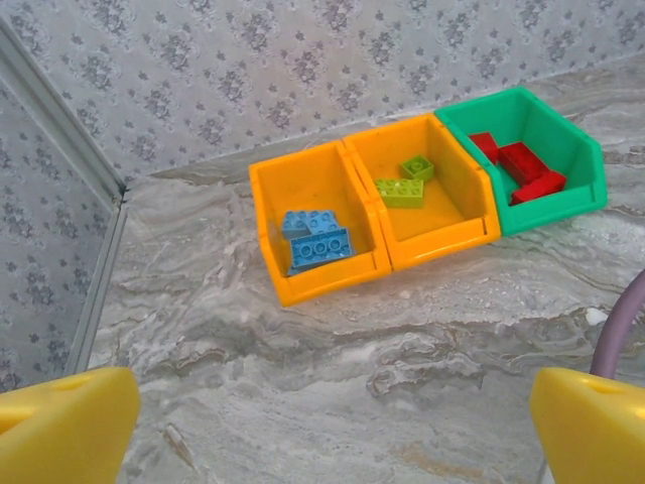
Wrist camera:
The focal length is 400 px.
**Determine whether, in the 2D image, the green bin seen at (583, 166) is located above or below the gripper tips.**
Above.

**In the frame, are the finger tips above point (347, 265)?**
No.

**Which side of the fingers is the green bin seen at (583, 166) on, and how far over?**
Right 10.7 in.

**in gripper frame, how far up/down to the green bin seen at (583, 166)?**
Down 1.5 in.

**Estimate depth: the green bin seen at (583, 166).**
Approx. 16.7 in.

